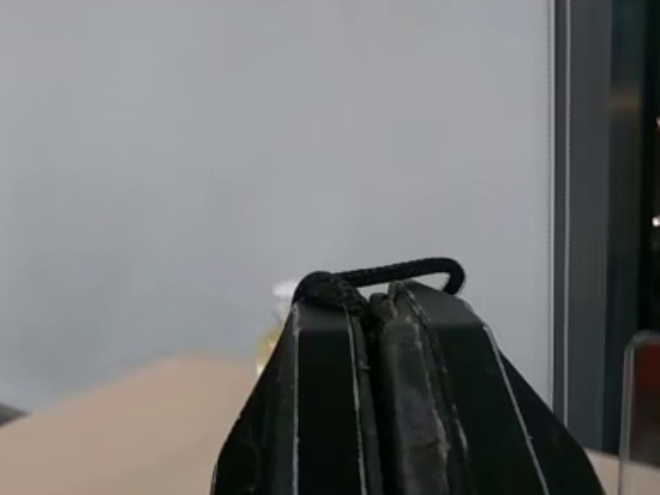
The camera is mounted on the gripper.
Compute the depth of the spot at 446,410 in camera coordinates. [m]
0.066 m
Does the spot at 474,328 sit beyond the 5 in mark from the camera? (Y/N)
N
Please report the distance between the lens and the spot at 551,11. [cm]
67.9 cm
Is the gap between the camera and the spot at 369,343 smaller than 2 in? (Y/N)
N
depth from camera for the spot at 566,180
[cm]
71.2 cm
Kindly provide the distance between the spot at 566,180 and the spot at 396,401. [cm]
69.1 cm
